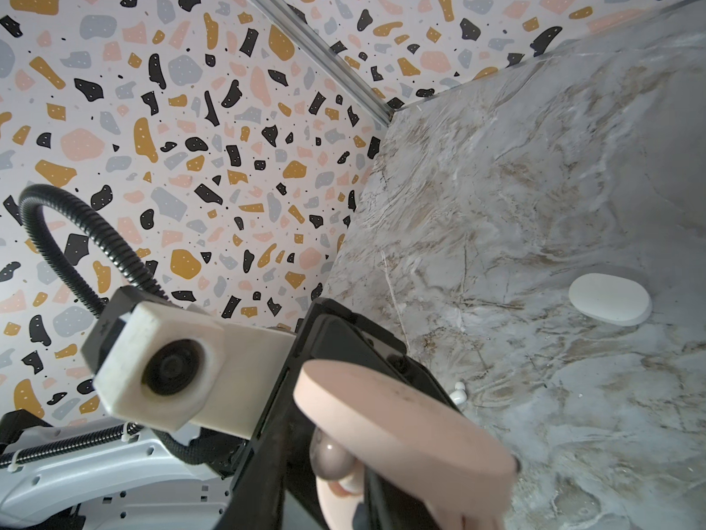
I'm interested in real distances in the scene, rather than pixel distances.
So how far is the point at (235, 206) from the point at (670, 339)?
Approx. 68.6 centimetres
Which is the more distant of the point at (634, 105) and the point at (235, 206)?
The point at (235, 206)
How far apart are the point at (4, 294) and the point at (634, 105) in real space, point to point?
Approx. 96.1 centimetres
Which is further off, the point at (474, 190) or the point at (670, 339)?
The point at (474, 190)
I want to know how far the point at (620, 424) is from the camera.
Approx. 29.4 centimetres
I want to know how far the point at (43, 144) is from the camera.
Approx. 46.9 centimetres
